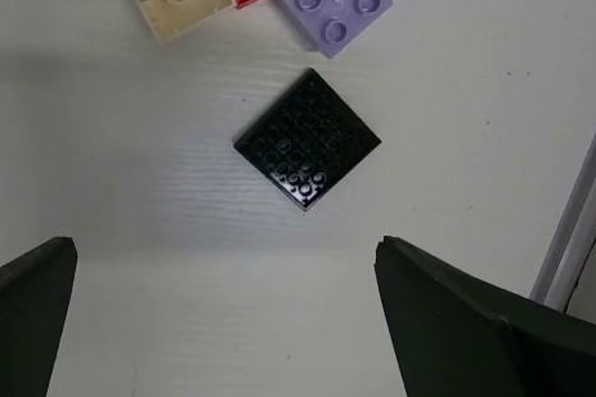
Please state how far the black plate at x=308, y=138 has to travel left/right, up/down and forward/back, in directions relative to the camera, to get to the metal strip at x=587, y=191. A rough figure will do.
6 in right / 1 in down / 1 in forward

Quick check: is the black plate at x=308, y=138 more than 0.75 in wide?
yep

